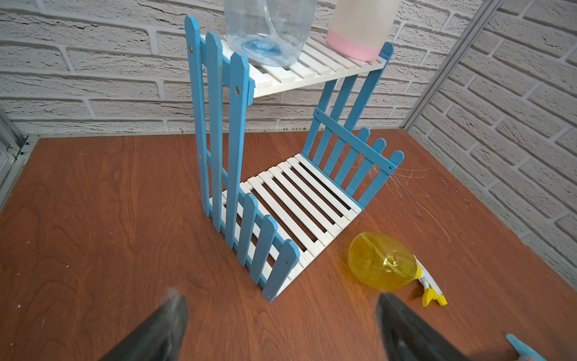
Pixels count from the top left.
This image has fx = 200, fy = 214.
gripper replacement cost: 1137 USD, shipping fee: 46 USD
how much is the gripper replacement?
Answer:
1137 USD
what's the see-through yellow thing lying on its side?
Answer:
a spray bottle
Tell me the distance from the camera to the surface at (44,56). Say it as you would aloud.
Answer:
Thirty-seven centimetres
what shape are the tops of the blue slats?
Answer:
rounded
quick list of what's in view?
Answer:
A blue and white slatted shelf with two containers on top, a yellow spray bottle lying on a brown wood-look surface, white brick-pattern walls, dark blurry gripper fingers, and a partly visible blue-tipped object at the lower right.
